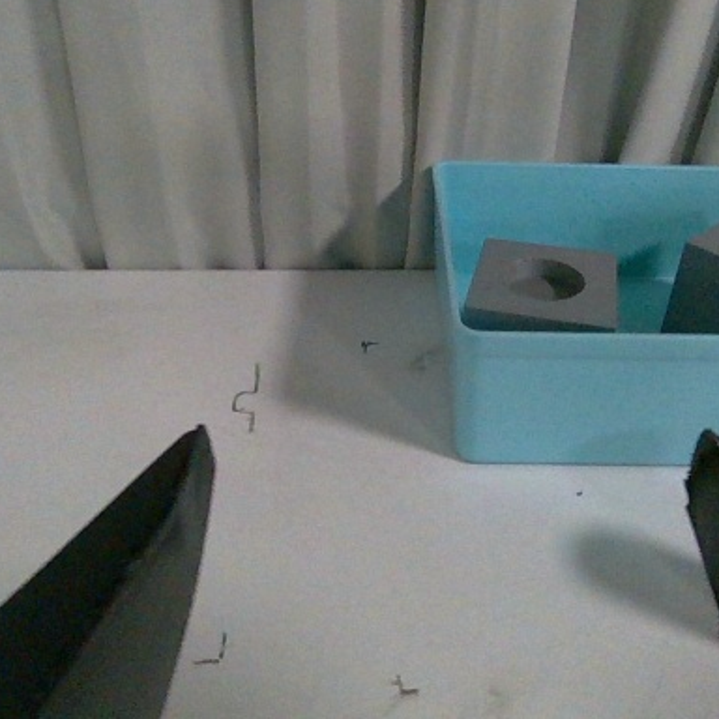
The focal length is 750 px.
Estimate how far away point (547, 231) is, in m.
0.618
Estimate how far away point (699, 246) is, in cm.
51.5
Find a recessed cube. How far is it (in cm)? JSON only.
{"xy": [527, 287], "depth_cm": 48.8}
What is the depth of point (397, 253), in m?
0.642
